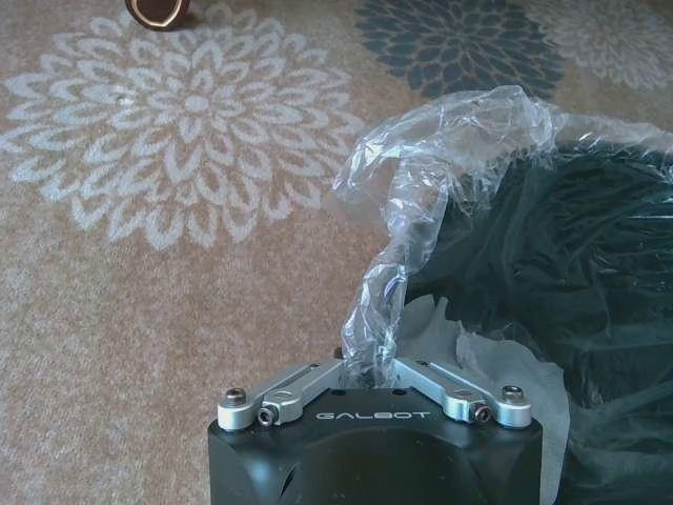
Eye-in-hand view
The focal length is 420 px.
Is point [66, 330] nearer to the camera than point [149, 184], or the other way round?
point [66, 330]
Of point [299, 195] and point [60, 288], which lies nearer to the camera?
point [60, 288]
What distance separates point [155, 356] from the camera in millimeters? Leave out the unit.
403
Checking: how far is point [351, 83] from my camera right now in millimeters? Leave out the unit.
628
